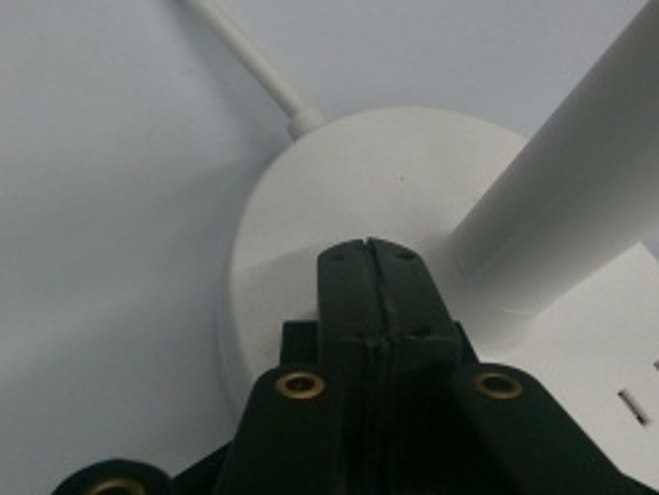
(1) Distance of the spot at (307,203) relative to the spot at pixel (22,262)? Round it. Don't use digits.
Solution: three inches
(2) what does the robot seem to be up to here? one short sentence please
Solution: it seems to be moving its closed gripper over or near a white round base with a post, though the exact goal isn't clear.
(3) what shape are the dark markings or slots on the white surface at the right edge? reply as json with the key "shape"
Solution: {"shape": "short thin slits"}
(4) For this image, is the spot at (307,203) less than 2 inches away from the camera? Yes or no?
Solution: no
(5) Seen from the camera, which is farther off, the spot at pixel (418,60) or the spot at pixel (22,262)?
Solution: the spot at pixel (418,60)
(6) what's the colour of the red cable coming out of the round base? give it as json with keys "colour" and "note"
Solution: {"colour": "white", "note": "the cable isn't red, it's white"}
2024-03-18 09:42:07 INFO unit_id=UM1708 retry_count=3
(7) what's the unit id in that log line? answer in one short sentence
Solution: the unit id is UM1708.
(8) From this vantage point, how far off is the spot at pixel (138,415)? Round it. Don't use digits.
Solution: five inches
